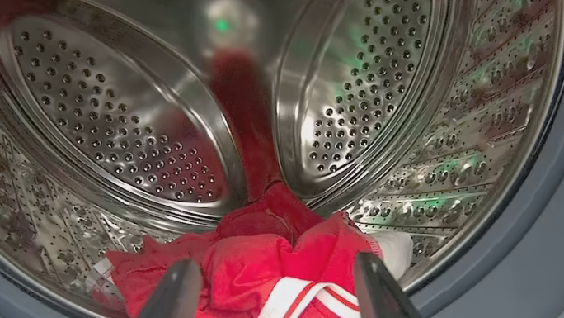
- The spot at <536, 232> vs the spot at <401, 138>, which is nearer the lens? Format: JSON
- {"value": "spot at <536, 232>"}
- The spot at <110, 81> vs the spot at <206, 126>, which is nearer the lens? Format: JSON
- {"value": "spot at <110, 81>"}
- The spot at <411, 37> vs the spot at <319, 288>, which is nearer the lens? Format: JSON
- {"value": "spot at <319, 288>"}
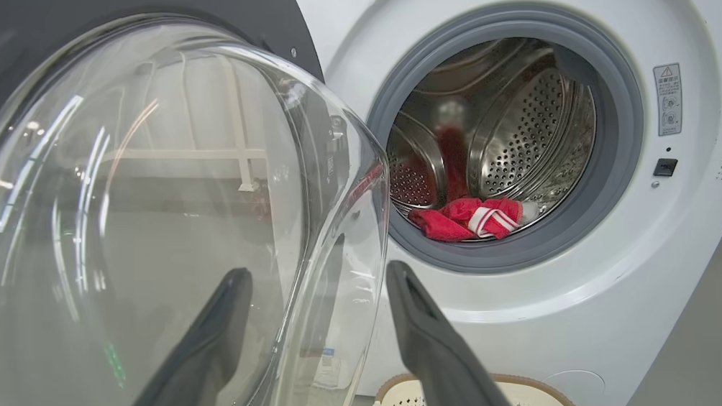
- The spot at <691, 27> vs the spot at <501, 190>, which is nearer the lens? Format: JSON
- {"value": "spot at <691, 27>"}
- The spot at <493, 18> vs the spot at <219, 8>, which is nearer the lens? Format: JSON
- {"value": "spot at <219, 8>"}
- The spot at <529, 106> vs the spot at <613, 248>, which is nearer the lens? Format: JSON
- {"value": "spot at <613, 248>"}
